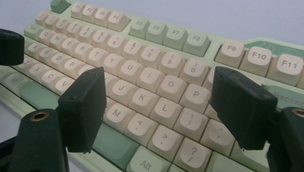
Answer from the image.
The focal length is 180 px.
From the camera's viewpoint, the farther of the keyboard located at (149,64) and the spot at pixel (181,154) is the keyboard located at (149,64).
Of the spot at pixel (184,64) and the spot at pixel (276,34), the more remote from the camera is the spot at pixel (276,34).
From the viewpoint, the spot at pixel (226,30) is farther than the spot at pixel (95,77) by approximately 116 millimeters.
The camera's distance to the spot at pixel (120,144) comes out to 115 millimeters.
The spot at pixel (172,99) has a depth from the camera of 131 millimeters.
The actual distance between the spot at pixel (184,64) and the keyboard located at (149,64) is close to 28 millimeters.
